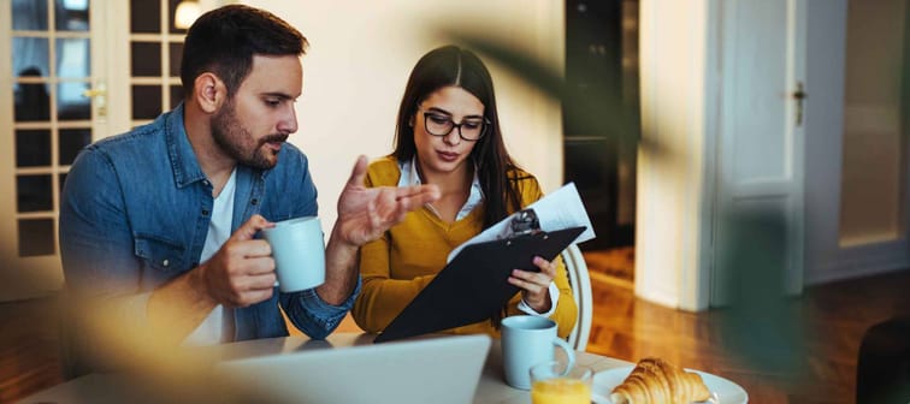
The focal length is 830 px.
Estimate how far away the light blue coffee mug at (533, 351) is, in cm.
96.3
